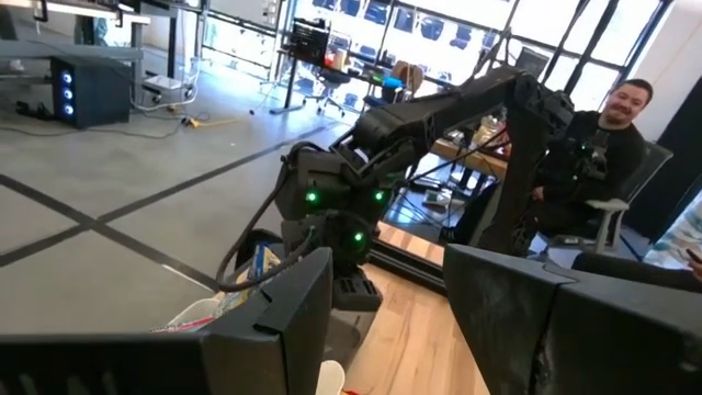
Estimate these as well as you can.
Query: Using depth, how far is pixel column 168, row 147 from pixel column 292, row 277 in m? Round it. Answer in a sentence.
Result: It's about 3.1m.
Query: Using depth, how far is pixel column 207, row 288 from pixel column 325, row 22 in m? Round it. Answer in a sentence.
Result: It's about 3.3m.
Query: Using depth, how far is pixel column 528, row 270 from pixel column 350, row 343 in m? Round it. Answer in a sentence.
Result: It's about 0.5m.
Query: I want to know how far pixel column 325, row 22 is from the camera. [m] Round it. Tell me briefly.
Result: Maybe 3.9m.
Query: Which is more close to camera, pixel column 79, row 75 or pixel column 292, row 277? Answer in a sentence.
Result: It looks like pixel column 292, row 277 is nearer.
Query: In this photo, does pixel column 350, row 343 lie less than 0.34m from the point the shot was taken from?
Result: nope
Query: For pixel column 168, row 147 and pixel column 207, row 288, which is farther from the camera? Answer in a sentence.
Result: That would be pixel column 168, row 147.
